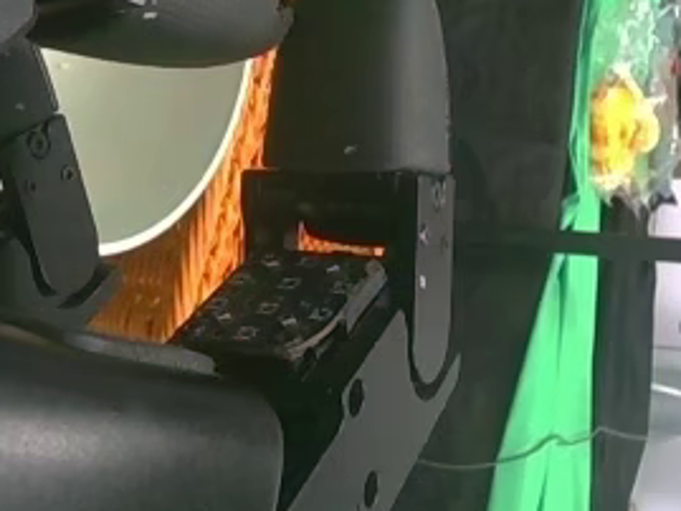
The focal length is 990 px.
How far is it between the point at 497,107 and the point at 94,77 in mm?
761

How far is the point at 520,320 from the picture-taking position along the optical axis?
1014 mm

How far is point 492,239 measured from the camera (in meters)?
1.023

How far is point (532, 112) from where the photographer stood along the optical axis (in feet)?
3.507

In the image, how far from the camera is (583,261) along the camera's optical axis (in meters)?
1.103

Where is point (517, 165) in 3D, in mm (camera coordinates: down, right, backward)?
(-96, 187, -1051)

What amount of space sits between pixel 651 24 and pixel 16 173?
1.087 metres

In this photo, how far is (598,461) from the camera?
1239mm

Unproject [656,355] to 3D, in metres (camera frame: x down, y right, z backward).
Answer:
(0.167, 0.535, -1.712)

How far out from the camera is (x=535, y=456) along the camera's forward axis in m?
0.998

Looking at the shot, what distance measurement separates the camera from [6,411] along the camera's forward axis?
0.074 metres

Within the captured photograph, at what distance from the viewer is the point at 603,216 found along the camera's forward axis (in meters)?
1.186

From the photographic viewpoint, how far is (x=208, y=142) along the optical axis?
349 millimetres

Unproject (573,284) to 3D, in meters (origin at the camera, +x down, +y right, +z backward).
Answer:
(0.030, 0.250, -1.082)
